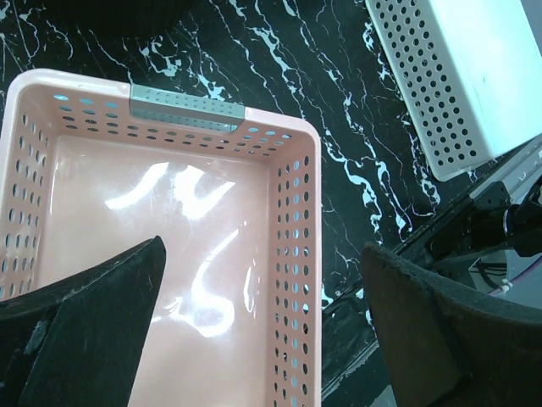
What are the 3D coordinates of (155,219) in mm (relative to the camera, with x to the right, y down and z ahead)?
(-97, 12, 294)

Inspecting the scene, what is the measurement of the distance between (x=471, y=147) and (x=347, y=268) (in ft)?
0.736

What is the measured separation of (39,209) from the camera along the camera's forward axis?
0.795ft

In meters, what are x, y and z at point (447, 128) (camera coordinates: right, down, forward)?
(0.244, -0.103, 0.440)

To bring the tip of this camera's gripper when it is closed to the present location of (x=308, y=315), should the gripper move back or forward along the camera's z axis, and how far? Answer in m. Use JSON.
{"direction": "forward", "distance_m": 0.108}

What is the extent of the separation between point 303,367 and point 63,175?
0.809ft

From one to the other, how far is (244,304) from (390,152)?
28.9 centimetres

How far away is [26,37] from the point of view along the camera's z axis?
0.988ft

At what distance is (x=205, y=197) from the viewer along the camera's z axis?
314mm

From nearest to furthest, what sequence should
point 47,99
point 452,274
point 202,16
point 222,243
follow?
point 47,99 → point 222,243 → point 202,16 → point 452,274

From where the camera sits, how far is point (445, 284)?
0.303 feet

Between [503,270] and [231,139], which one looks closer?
[231,139]

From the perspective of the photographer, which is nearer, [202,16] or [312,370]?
[312,370]

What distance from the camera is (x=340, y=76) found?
436mm

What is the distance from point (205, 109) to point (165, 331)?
7.47 inches

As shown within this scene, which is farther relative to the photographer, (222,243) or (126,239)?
(222,243)

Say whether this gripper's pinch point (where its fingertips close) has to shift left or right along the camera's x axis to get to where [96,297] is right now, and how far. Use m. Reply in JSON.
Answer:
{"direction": "left", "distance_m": 0.044}

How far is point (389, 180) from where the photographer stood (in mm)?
446

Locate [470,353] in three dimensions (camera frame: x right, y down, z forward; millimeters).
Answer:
(43, 31, 69)

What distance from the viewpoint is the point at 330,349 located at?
385 mm

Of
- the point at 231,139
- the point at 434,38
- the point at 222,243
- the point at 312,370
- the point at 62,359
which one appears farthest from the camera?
the point at 434,38

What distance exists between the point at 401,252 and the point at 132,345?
0.396m

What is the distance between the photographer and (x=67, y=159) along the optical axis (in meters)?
0.270

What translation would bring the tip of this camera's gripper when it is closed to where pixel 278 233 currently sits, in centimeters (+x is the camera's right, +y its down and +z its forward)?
(1.4, 0.7, 16.6)

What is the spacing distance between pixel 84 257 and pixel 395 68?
45.8 cm

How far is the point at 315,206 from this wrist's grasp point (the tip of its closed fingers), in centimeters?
11.9

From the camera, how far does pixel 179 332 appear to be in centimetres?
29.1
